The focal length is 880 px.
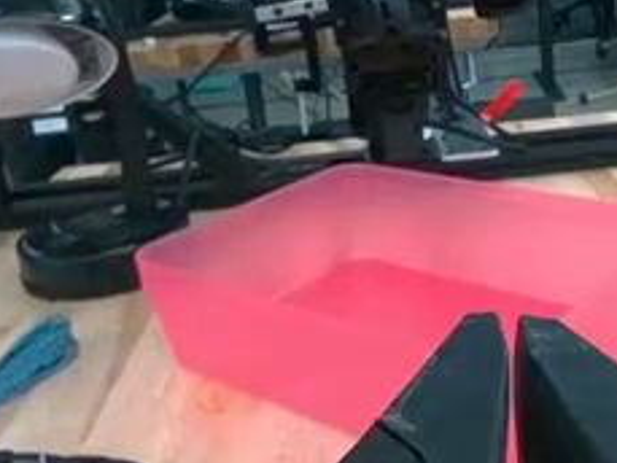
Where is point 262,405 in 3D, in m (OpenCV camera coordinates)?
(-0.021, 0.089, 0.465)

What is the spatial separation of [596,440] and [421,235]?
0.515 m

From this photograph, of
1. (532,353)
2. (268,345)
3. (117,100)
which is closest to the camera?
(532,353)

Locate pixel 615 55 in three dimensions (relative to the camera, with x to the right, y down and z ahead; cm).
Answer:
(152.3, -87.4, 417.1)

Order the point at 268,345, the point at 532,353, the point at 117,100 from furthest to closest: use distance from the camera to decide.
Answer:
the point at 117,100 → the point at 268,345 → the point at 532,353

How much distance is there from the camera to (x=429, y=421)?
0.076 meters

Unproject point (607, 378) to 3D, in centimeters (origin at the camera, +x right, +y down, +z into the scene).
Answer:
(2.9, 1.4, 8.3)

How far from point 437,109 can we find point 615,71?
3605mm

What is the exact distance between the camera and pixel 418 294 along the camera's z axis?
55.8cm

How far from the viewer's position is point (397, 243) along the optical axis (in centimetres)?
60.2

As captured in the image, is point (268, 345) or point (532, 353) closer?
point (532, 353)

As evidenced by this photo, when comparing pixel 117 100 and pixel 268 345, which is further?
pixel 117 100

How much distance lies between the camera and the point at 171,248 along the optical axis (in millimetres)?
525

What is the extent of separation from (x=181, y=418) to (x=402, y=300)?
0.525ft

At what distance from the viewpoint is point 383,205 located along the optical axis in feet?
1.968

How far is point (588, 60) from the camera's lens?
13.684 feet

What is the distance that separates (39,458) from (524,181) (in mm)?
456

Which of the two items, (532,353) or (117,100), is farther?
(117,100)

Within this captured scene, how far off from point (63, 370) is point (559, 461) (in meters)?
0.486

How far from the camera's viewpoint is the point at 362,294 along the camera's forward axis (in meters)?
0.567

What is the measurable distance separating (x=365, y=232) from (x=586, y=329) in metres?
0.244

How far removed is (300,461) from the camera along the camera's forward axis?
41.2cm

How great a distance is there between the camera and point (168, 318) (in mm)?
505
